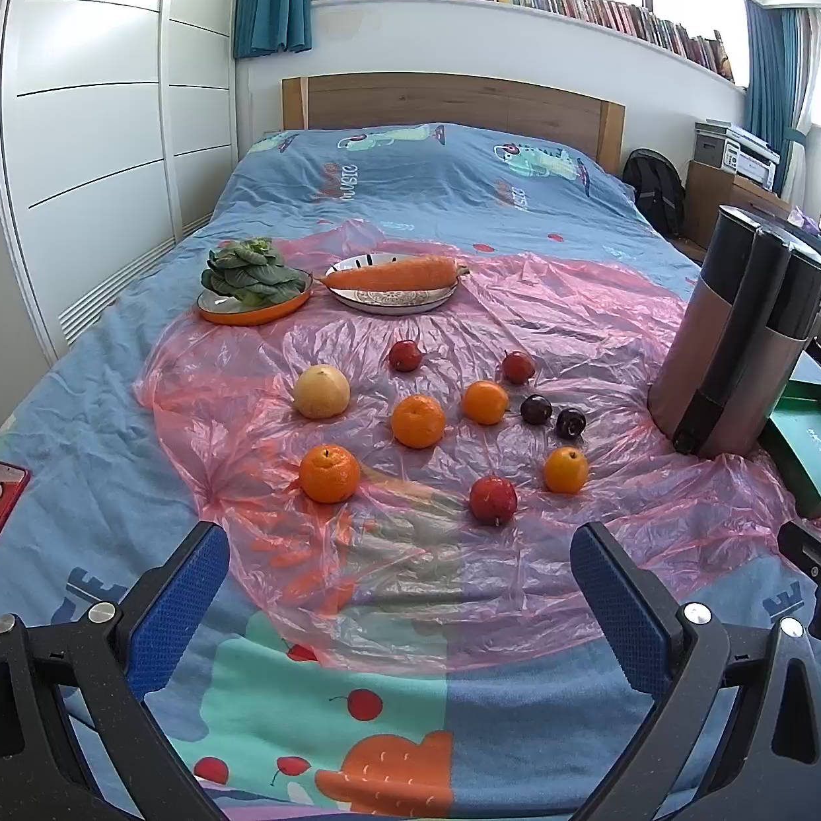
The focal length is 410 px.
How wide is the big orange at (483, 401), so I know how far to open the claw? I need it in mm.
40 millimeters

Do you know how wide the small orange at (329, 473) is? I need it in mm.
44 millimeters

Depth of the big orange at (483, 401) from the viewer? I need it in mm.
352 millimeters

The red apple at (494, 500) is how far from the camera? I need it in mm.
272 millimeters

